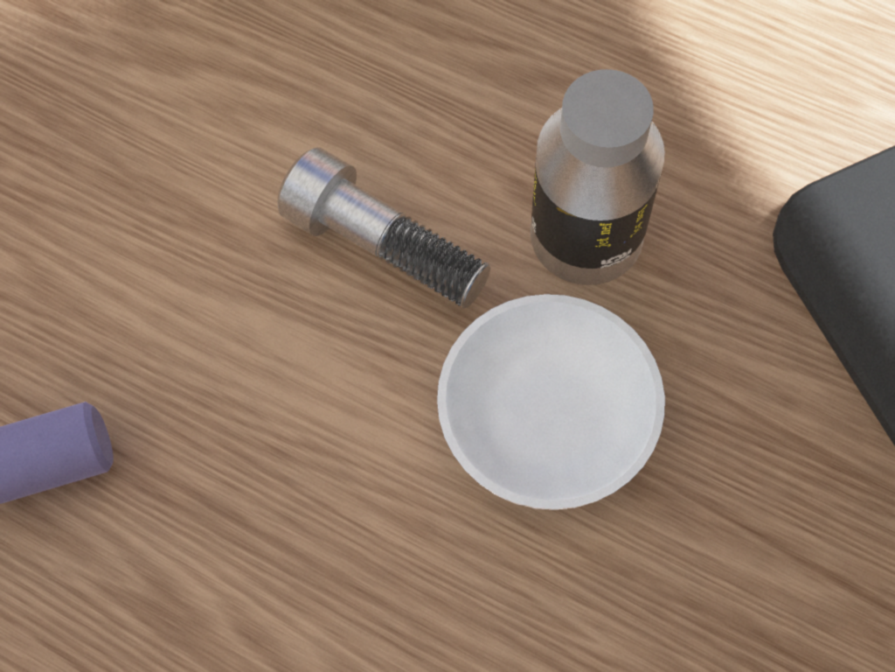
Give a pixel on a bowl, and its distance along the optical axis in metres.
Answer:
(551, 402), 0.481 metres

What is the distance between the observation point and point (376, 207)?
49.0 cm

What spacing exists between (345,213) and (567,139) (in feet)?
0.329

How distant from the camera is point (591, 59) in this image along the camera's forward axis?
21.36 inches

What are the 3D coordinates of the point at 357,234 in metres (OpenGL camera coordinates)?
(-0.034, 0.038, -0.491)

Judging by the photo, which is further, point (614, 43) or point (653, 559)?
point (614, 43)

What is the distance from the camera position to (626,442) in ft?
1.540

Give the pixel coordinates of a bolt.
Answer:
(376,226)

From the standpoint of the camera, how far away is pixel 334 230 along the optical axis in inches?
19.65

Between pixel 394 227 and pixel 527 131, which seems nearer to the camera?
pixel 394 227

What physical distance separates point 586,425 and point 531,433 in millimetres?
20

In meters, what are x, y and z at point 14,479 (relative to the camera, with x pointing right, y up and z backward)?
(-0.152, -0.050, -0.454)

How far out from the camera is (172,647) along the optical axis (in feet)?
1.488

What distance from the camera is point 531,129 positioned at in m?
0.530

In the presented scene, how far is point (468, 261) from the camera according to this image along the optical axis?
1.589ft

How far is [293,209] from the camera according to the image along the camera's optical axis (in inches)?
19.43

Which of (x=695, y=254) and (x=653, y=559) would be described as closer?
(x=653, y=559)

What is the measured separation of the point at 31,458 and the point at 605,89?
0.234 meters

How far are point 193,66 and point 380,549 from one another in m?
0.223
